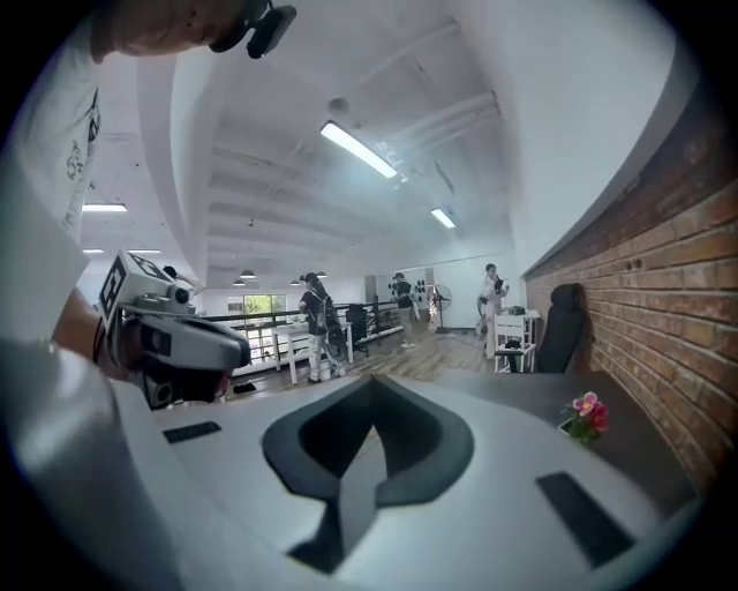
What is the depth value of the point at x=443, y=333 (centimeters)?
502.4 centimeters
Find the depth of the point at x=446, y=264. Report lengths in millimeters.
5192 millimeters
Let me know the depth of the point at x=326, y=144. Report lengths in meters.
2.052 meters
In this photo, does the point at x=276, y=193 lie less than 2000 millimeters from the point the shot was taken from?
nope
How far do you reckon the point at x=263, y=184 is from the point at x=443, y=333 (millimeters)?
5934 millimeters
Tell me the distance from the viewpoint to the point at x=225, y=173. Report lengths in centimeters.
226.1 centimeters
